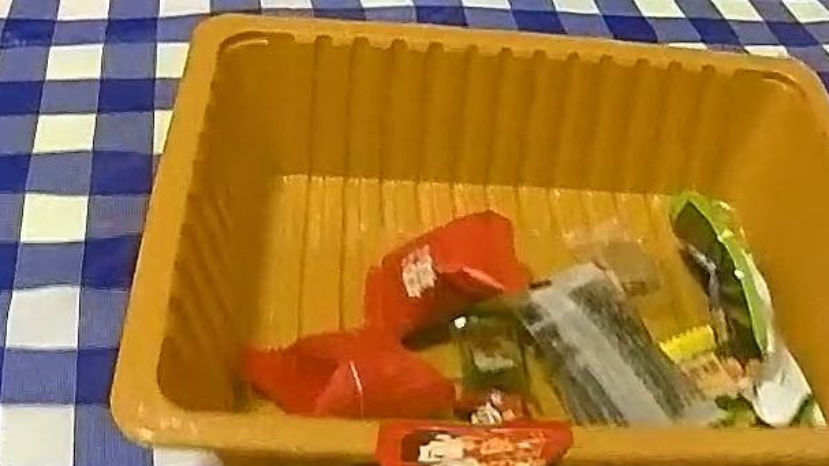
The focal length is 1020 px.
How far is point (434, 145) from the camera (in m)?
0.440
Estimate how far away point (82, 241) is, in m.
0.390
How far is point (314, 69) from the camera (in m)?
0.419
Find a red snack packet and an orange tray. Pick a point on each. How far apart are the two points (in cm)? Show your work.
Red snack packet: pixel (467, 261), depth ≈ 36.1 cm
Orange tray: pixel (324, 144), depth ≈ 43.4 cm
Gap in the image plane ≈ 7.9 cm
Depth gap = 43.4 − 36.1 = 7.3 cm
Total distance = √(gap in the image plane² + depth gap²) = √(7.9² + 7.3²) = 10.8 cm
